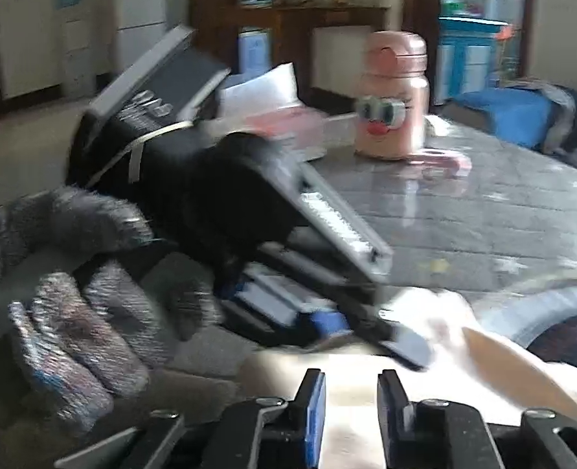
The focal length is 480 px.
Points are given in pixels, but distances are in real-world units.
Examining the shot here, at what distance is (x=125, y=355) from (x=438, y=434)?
0.118 metres

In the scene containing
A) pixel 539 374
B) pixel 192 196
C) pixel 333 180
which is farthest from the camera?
pixel 333 180

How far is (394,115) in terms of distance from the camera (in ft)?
1.770

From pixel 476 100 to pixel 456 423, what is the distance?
156.3 cm

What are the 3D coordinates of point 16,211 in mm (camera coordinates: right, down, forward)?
(-115, -11, 180)

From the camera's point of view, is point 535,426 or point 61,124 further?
point 61,124

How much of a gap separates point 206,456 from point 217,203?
0.125 meters

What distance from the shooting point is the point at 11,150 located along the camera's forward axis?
344.4 centimetres

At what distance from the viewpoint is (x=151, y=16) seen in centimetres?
417.8

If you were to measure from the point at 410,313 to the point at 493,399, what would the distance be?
6.7 centimetres

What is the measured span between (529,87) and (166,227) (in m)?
1.785

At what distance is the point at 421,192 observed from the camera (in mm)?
488

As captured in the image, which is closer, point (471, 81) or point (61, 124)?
point (471, 81)

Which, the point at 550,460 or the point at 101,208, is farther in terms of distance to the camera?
the point at 101,208

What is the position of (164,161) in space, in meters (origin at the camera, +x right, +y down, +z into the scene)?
(-0.049, -0.029, 0.184)

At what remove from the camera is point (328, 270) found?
202 millimetres

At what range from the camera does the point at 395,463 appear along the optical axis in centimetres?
8.9

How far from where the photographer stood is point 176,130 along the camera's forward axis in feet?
0.634

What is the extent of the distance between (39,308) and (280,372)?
10.0 cm

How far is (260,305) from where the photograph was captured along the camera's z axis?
0.815 ft

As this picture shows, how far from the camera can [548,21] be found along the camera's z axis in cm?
179.7

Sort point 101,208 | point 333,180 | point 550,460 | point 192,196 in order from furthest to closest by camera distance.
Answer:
1. point 333,180
2. point 192,196
3. point 101,208
4. point 550,460

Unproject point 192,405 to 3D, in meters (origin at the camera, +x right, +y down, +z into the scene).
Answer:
(-0.055, 0.093, 0.252)
